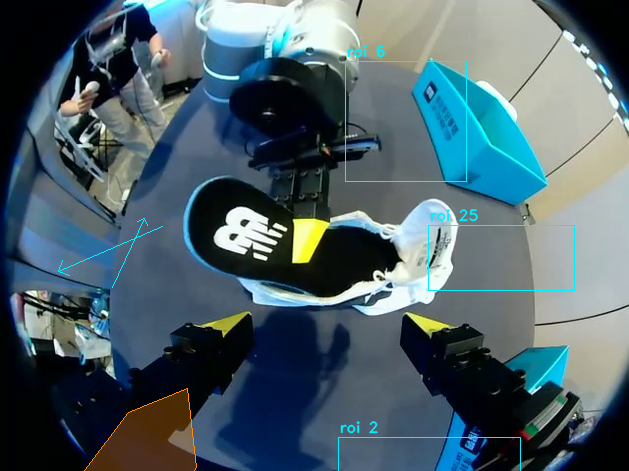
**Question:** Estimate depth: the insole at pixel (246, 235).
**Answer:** ~13 cm.

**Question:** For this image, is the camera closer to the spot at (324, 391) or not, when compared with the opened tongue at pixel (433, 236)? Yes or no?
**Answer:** No.

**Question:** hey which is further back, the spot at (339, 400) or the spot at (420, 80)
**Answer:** The spot at (420, 80).

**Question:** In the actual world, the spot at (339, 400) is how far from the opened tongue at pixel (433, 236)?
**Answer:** ~25 cm.

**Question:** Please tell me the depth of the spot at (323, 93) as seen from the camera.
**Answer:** ~13 cm.

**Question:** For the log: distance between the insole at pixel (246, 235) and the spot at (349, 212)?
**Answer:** ~21 cm.

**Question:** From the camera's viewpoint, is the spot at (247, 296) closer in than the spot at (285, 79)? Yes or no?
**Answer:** No.

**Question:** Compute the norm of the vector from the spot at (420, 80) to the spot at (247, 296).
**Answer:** ~67 cm.

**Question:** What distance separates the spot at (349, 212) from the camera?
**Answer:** ~32 cm.

